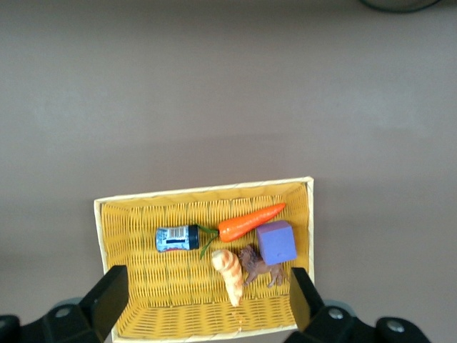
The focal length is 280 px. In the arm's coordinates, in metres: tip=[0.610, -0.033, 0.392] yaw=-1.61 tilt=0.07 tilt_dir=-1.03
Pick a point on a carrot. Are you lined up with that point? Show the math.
Carrot: pixel (232, 229)
Going straight down, the gripper lands at: (212, 192)
Error right in the image ≈ 0.036 m
Error up in the image ≈ -0.075 m
Image right, in the arm's axes = (cos(yaw), sin(yaw)) = (cos(-1.61), sin(-1.61)) = (-0.039, -0.999)
Image up, in the arm's axes = (-sin(yaw), cos(yaw)) = (0.999, -0.039)
Move = error right × image right + error up × image up = 0.036 × (-0.039, -0.999) + (-0.075) × (0.999, -0.039) = (-0.076, -0.033) m
Target = tip + move = (0.610, -0.033) + (-0.076, -0.033) = (0.534, -0.066) m
Distance to move = √((-0.076)² + (-0.033)²) = 0.083 m
Lined up (within 0.02 m)? 0.083 ≥ 0.02, so no
